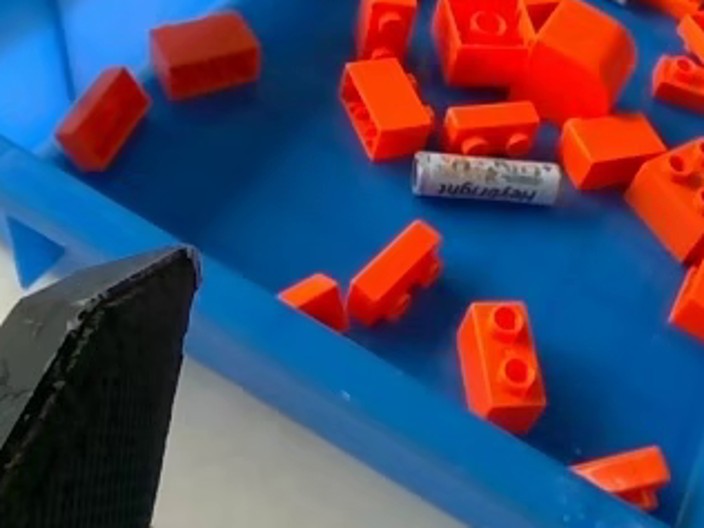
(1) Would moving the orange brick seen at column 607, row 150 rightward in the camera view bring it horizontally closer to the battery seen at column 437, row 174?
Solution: no
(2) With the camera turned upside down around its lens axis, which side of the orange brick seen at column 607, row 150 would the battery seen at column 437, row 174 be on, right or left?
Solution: right
